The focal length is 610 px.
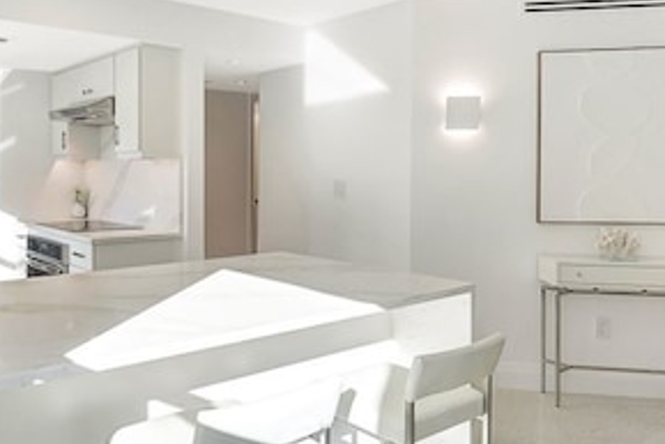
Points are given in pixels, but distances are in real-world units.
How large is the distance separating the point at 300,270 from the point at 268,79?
3269mm

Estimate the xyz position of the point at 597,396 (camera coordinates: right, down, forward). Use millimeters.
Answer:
(1557, 1064, 4317)

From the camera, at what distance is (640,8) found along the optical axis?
419 centimetres

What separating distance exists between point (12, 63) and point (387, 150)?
2.93 meters

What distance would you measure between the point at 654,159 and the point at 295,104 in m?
2.50

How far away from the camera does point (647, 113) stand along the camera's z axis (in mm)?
4218

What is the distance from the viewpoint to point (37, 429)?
156cm

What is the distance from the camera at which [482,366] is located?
2.01m

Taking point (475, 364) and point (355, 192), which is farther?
point (355, 192)

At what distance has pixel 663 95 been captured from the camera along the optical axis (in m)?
4.21

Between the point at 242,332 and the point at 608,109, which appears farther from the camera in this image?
the point at 608,109

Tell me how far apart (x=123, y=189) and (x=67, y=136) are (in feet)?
2.16

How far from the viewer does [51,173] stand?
493 centimetres

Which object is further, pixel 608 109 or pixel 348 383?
pixel 608 109

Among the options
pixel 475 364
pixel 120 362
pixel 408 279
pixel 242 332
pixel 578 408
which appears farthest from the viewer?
pixel 578 408

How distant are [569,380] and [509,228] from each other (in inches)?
40.7

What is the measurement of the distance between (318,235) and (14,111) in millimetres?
2734

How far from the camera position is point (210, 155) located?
6528mm

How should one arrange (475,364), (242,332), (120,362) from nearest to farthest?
(120,362) < (242,332) < (475,364)

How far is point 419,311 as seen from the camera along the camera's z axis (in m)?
2.45

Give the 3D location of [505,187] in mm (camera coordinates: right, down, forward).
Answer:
(1054, -242, 4305)

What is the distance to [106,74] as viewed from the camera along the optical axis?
4155mm

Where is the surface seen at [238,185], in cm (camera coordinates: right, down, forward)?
(-109, -41, 665)
